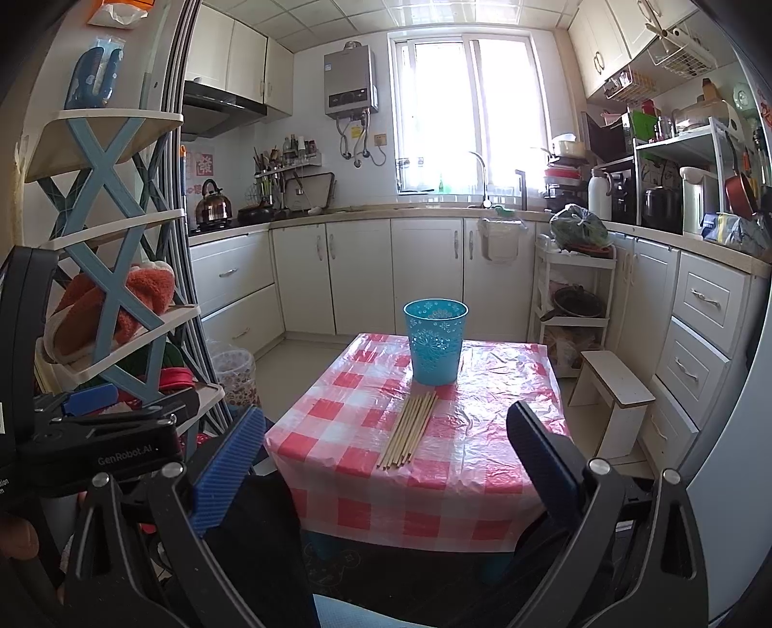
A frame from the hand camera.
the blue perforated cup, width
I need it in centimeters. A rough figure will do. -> About 11 cm
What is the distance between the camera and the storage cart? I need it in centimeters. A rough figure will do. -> About 114 cm
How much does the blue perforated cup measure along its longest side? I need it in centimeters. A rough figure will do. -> About 19 cm
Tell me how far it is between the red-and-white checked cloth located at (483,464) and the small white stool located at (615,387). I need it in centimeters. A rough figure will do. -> About 73 cm
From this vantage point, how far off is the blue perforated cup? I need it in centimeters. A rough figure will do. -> About 57 cm
